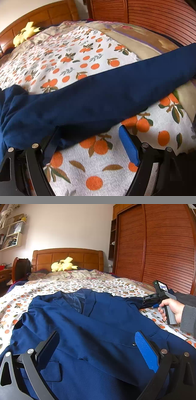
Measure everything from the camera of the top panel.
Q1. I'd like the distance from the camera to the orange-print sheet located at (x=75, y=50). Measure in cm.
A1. I'd say 28.7 centimeters.

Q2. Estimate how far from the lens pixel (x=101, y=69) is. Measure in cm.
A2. Somewhere near 19.0 centimeters.

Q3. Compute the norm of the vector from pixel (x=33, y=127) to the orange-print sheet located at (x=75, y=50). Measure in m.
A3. They're about 0.284 meters apart.

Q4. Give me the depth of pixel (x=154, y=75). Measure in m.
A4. Looks like 0.120 meters.

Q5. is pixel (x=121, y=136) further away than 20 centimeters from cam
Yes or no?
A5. no

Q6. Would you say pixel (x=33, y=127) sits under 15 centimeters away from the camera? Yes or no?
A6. yes

